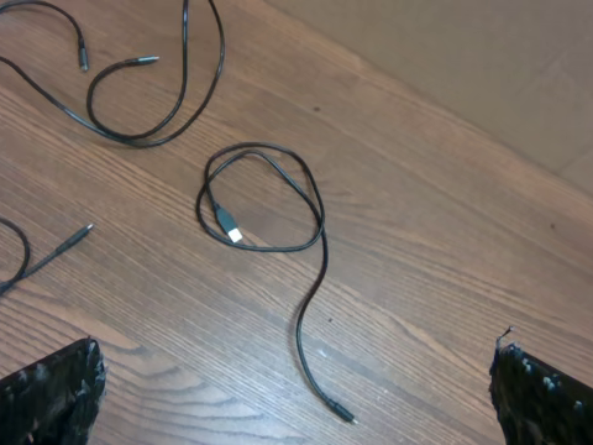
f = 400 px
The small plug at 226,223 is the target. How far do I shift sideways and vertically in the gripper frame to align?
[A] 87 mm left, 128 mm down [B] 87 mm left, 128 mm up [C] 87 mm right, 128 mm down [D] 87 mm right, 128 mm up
A
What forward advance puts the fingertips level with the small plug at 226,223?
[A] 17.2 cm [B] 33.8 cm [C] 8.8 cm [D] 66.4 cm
B
